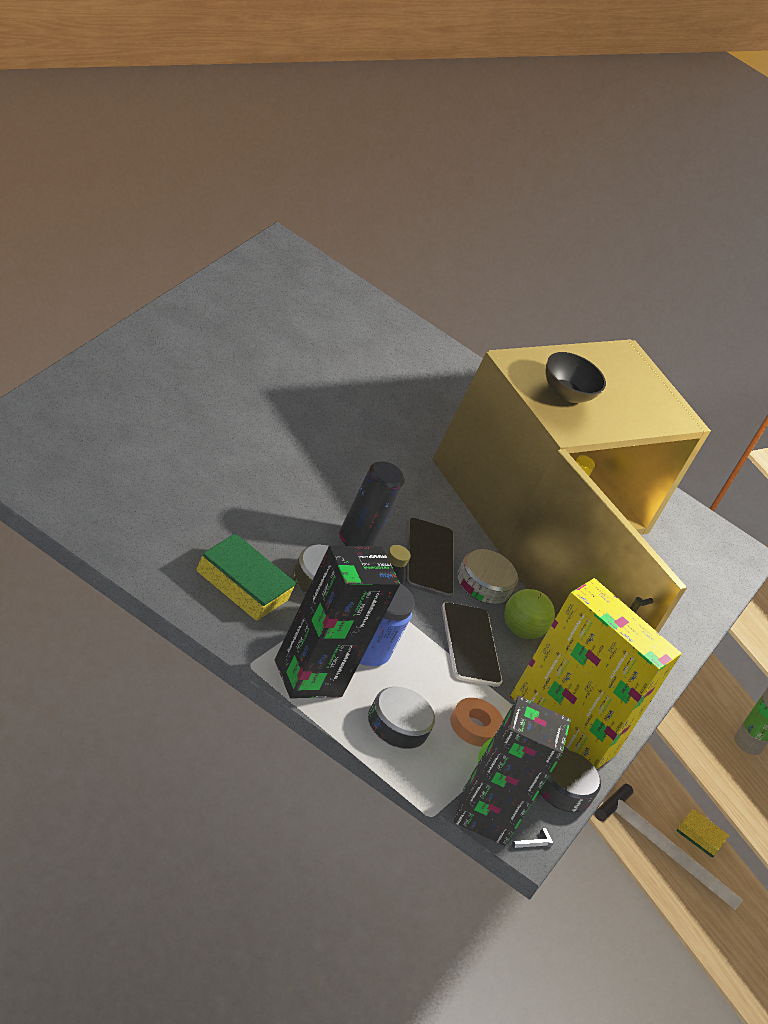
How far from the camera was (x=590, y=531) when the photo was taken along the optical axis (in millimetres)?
3068

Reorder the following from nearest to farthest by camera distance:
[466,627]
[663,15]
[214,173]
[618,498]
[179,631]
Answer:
[179,631], [466,627], [618,498], [214,173], [663,15]

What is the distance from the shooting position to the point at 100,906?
3.652 metres

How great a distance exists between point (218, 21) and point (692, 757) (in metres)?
2.666

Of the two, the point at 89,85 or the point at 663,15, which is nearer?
the point at 89,85

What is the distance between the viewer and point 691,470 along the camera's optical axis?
526.0 centimetres

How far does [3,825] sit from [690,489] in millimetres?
2118

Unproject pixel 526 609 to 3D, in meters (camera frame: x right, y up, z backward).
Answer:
(0.201, -0.137, -3.064)

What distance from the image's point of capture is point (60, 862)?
145.24 inches

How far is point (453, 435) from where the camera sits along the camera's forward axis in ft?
10.801

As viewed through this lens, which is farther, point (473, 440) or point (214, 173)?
point (214, 173)

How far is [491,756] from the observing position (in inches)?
106.88

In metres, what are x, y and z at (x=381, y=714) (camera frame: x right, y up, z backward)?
(-0.003, -0.264, -2.834)

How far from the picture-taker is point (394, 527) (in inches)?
125.40

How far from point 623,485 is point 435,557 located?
1.365 feet

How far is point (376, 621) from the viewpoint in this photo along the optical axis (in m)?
2.788

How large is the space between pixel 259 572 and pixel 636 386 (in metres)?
0.702

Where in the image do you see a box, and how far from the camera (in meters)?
[512,770], 2.710 meters
